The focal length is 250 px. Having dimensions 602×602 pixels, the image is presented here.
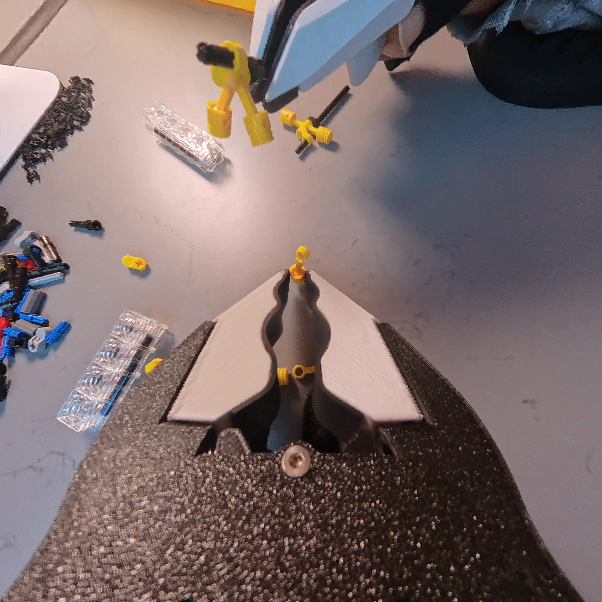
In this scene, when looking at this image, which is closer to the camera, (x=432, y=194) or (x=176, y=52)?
(x=432, y=194)

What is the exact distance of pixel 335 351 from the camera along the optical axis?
0.08m

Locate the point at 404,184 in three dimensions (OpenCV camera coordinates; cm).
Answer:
(7.3, -8.2, 17.7)

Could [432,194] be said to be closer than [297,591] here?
No

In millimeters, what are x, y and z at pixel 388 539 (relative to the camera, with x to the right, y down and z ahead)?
(15, 40, 42)

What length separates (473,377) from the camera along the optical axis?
138 mm

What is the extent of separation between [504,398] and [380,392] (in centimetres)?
10.9

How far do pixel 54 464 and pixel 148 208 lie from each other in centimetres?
17.1

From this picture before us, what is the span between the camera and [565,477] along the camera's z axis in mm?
121

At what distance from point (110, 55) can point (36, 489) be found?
1.195 ft

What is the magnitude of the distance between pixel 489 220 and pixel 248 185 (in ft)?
0.55

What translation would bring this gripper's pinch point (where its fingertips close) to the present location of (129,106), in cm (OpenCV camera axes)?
(-15.2, -15.8, 7.2)

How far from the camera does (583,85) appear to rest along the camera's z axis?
171 millimetres

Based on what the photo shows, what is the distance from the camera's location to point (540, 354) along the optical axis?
0.452 feet

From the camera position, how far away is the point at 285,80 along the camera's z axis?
9.8 centimetres

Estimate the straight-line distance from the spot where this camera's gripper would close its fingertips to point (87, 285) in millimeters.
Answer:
151

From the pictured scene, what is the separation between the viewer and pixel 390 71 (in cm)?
20.8

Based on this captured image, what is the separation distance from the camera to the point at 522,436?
0.13m

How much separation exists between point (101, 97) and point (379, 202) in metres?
0.27

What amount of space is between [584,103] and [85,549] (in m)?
0.33

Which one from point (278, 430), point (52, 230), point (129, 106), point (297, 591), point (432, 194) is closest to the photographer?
point (297, 591)

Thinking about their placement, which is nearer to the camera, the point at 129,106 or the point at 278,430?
the point at 278,430

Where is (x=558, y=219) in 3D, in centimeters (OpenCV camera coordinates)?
(16.2, -5.1, 15.9)

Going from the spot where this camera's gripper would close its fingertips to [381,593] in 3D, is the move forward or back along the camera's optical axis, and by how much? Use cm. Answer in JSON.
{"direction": "back", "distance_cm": 11.5}

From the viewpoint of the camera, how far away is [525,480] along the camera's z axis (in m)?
0.12

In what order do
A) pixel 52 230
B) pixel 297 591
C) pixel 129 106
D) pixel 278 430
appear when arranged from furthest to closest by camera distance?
pixel 129 106 → pixel 52 230 → pixel 278 430 → pixel 297 591

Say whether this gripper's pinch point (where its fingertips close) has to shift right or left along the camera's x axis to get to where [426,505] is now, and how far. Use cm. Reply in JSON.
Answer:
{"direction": "right", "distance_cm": 2.3}
